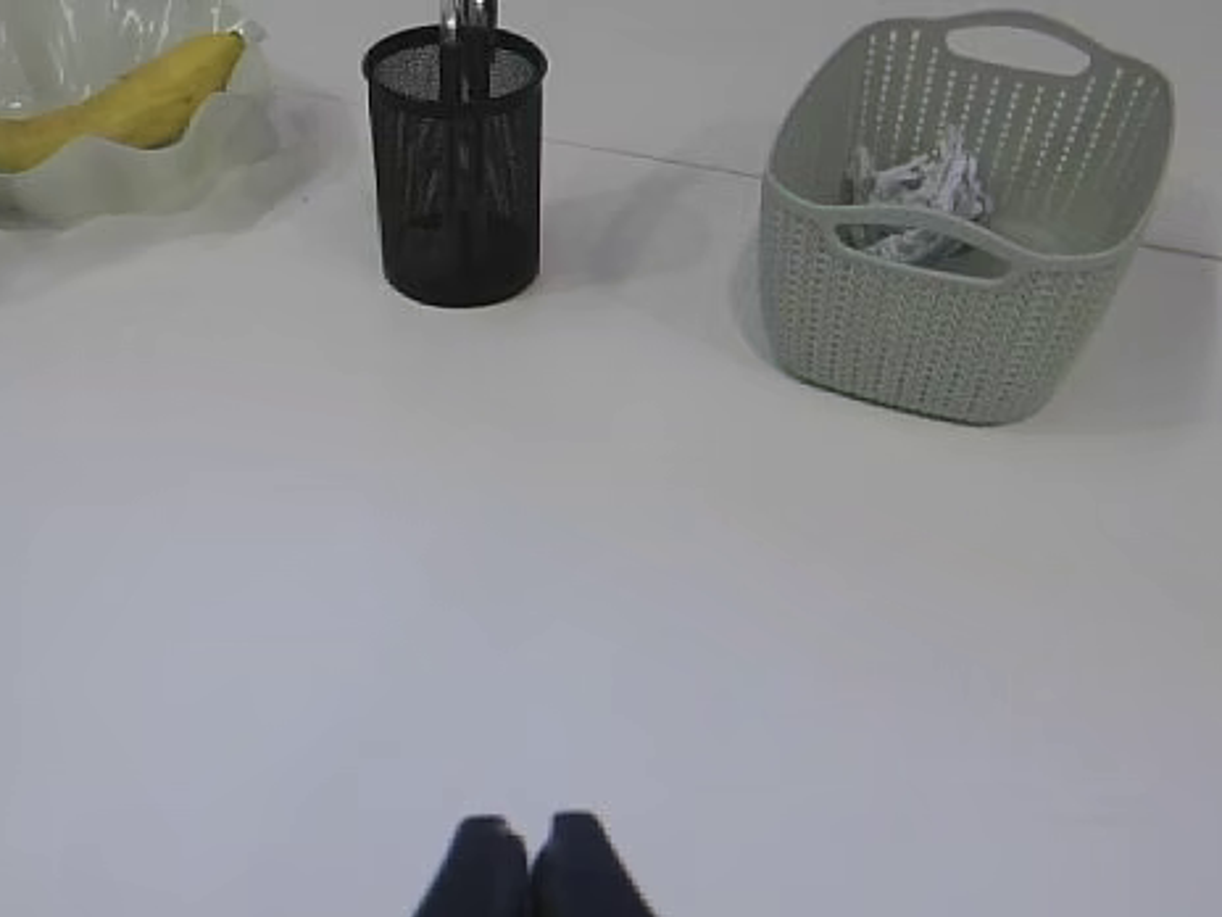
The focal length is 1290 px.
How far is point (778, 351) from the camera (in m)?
0.583
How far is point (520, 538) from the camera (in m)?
0.506
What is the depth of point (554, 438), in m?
0.552
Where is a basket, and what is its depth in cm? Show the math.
Location: (975, 335)
Edge pixels: (776, 149), (1126, 265)
Apparent size = √((1126 − 776)² + (265 − 149)²) = 369 px
Real size ≈ 15.8 cm
Depth = focal length × real size ÷ apparent size = 1290 × 15.8 ÷ 369 = 55.2 cm
